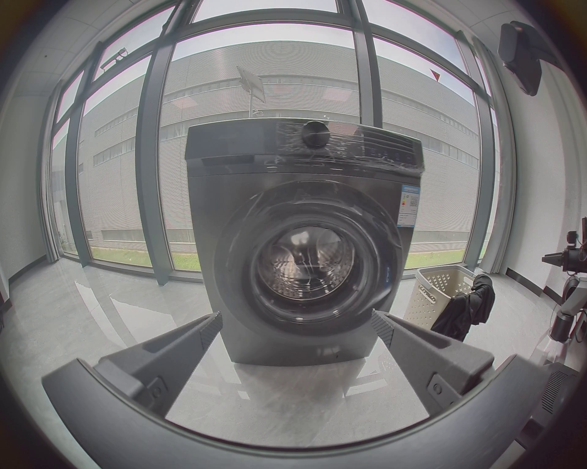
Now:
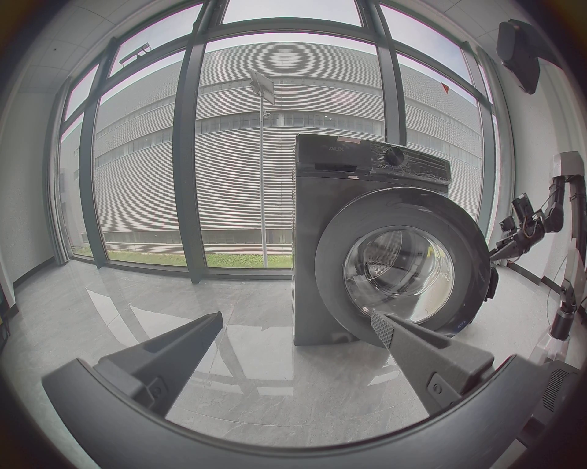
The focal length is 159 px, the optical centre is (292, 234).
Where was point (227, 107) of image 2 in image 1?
[189, 106]
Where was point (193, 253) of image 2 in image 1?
[158, 254]
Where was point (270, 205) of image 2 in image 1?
hidden
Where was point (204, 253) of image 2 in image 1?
[169, 254]
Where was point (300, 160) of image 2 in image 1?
[188, 155]
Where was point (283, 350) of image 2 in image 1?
[220, 362]
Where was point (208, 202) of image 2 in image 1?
[171, 203]
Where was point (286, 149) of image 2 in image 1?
hidden
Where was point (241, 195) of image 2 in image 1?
hidden
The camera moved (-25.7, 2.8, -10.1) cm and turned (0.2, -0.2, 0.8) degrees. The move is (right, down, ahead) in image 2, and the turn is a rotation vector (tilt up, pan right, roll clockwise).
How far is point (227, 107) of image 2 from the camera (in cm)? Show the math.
In image 1: (189, 106)
Lens distortion: too large to triangulate
Depth by eye ≈ 88.4 cm
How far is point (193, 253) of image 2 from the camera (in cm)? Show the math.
In image 1: (158, 254)
Lens distortion: too large to triangulate
Depth by eye ≈ 106.1 cm
